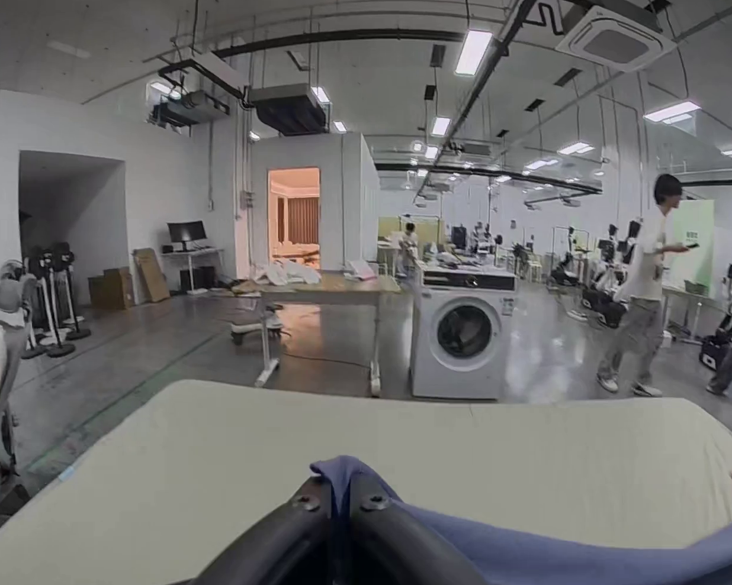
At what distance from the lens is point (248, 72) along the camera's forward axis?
5287 mm

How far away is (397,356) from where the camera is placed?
2.845 m

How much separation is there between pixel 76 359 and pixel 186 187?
433.1cm

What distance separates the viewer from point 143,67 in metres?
5.166

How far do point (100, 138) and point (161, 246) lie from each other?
86.41 inches

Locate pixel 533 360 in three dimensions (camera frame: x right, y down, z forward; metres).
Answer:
(1.583, 0.598, 2.866)

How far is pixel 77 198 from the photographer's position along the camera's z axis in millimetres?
4187

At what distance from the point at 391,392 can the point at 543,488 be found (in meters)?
1.647

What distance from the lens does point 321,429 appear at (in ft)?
2.655

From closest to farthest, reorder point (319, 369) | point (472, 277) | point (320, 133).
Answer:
point (472, 277), point (319, 369), point (320, 133)

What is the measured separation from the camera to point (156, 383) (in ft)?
6.868

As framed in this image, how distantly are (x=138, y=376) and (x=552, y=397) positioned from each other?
3.170 metres

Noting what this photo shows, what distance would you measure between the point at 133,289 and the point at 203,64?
3504 millimetres

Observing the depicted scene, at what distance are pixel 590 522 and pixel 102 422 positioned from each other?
7.653 feet

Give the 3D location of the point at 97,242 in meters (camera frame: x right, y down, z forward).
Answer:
(-4.352, -0.973, 4.318)

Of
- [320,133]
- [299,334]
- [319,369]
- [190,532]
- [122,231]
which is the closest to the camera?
[190,532]

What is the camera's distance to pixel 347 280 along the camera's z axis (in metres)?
2.193

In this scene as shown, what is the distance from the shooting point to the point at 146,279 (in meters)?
4.557

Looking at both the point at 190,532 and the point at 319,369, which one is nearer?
the point at 190,532

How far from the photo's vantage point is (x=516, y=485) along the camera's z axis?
0.597 meters

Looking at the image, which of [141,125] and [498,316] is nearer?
[498,316]

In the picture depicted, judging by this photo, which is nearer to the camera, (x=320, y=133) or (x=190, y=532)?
(x=190, y=532)

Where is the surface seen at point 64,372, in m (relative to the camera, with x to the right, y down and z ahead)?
(-2.641, 0.621, 2.088)
